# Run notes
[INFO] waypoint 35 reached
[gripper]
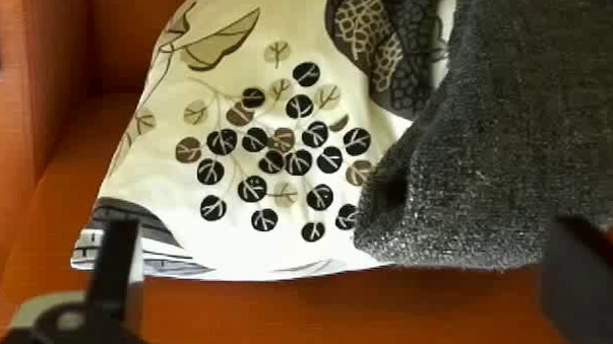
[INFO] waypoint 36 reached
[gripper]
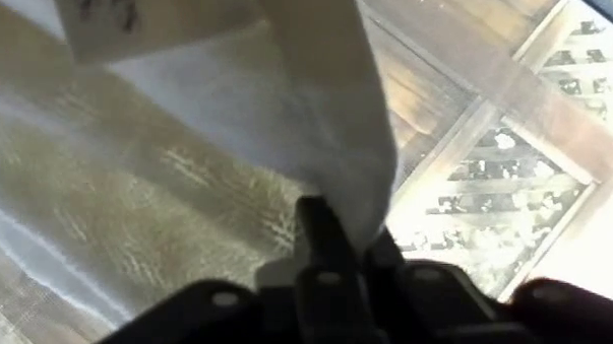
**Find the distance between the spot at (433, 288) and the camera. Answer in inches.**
5.1

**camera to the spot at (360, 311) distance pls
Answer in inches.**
4.6

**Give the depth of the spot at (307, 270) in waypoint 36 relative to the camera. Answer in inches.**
5.2

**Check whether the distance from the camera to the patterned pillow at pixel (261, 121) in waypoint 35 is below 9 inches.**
no

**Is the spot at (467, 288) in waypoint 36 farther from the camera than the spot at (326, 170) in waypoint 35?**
no

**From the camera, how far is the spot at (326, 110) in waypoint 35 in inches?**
22.2

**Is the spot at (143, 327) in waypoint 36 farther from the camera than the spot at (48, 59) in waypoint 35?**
no

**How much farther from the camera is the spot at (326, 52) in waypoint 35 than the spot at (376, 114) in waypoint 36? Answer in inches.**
16.8

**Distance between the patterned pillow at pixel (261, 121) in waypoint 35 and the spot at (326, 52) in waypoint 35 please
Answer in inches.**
2.9

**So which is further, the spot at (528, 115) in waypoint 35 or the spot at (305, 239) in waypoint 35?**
spot at (305, 239) in waypoint 35

